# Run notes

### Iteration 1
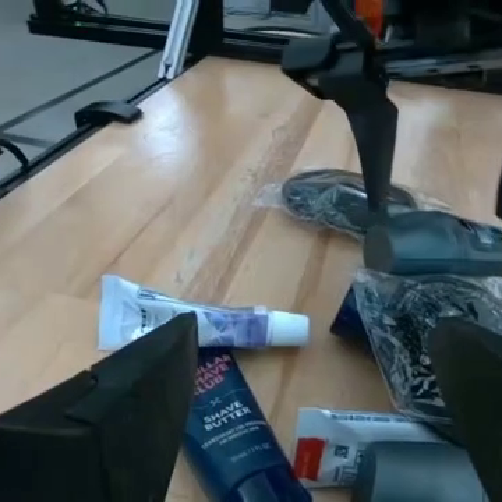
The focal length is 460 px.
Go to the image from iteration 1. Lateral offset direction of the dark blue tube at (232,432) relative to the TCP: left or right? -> left

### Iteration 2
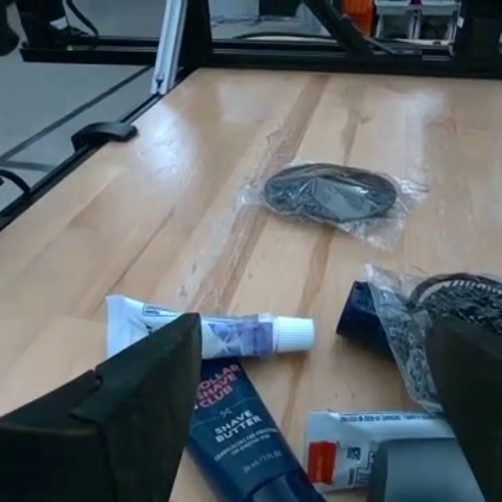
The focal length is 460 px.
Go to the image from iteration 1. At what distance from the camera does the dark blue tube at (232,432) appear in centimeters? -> 15.9 cm

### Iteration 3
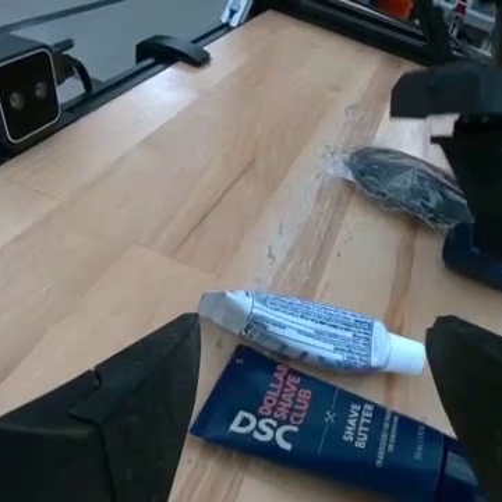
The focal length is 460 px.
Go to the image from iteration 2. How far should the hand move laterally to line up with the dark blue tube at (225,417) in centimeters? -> left by 2.6 cm
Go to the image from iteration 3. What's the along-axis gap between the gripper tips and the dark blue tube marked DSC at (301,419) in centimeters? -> 3.2 cm
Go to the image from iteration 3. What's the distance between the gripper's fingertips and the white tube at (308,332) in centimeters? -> 7.1 cm
